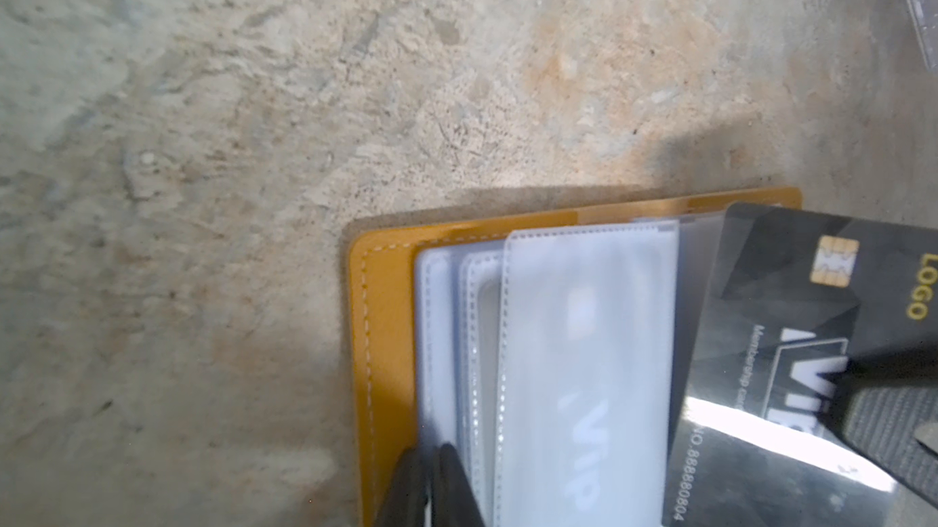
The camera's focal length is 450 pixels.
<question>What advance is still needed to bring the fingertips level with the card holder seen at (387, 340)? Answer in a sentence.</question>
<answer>Depth-wise, along the approach, the card holder seen at (387, 340) lies in front of the fingers by 0.6 cm.</answer>
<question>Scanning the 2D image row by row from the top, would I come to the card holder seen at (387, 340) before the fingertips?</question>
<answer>Yes.</answer>
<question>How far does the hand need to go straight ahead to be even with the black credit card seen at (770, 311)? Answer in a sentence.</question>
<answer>Measured along the approach axis, the fingertips are short of the black credit card seen at (770, 311) by 3.1 cm.</answer>
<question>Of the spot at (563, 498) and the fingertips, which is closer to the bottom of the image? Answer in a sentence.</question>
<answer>The spot at (563, 498) is closer to the bottom edge than the fingertips.</answer>
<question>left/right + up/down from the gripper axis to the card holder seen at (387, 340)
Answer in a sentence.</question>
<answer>Aligning the claw with the card holder seen at (387, 340) in gripper coordinates takes 0.9 cm left and 2.6 cm up.</answer>
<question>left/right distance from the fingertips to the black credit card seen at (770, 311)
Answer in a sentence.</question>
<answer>Measured sideways from the fingers, the position of the black credit card seen at (770, 311) is 8.8 cm right.</answer>
